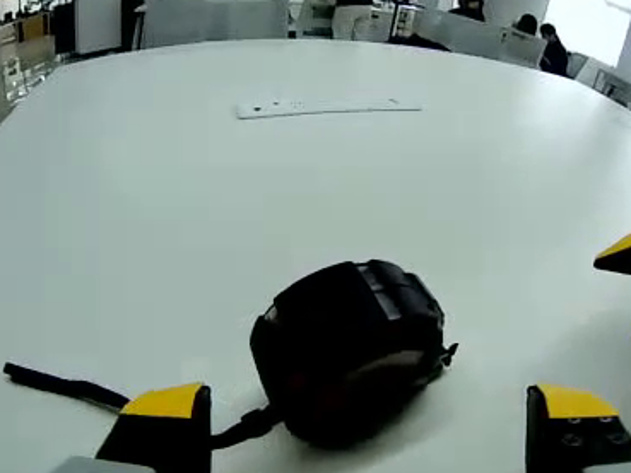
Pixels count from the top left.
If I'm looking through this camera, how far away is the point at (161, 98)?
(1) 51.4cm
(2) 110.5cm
(1) 51.4cm
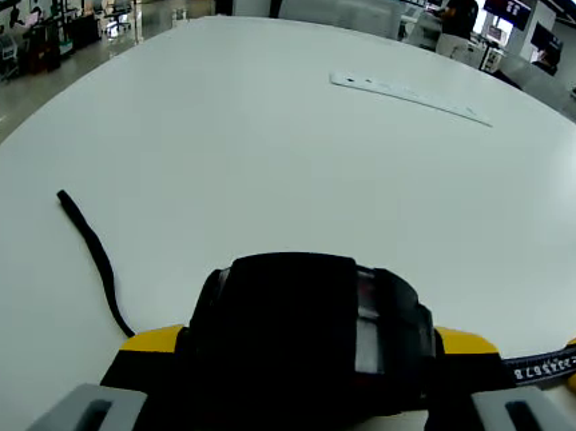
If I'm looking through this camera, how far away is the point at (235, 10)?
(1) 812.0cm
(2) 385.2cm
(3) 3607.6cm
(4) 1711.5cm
(2) 385.2cm
